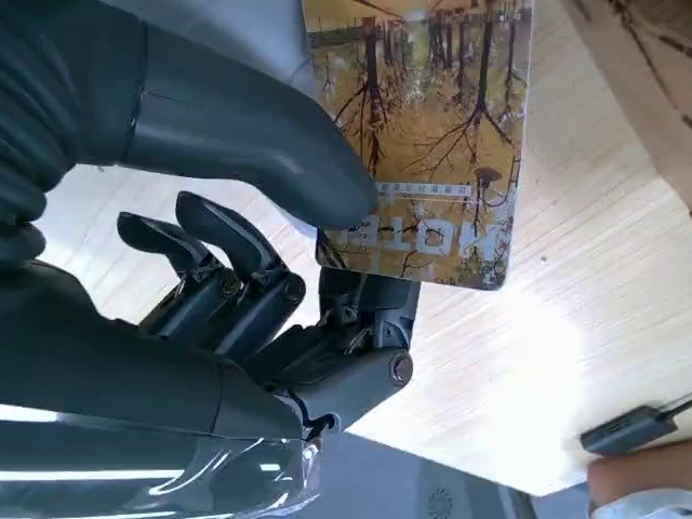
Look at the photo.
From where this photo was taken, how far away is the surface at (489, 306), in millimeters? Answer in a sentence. In this image, the depth of the surface at (489, 306) is roughly 267 mm.
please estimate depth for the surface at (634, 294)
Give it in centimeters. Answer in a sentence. In this image, the depth of the surface at (634, 294) is roughly 27.6 cm.
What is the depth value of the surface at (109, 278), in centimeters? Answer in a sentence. Measured from the camera, the surface at (109, 278) is 23.0 cm away.
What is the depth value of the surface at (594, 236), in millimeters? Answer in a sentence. The surface at (594, 236) lies at roughly 233 mm from the camera.
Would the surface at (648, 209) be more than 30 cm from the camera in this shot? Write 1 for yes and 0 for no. 0
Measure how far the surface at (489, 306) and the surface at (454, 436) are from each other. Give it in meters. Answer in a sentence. As the crow flies, the surface at (489, 306) to the surface at (454, 436) is 0.194 m.
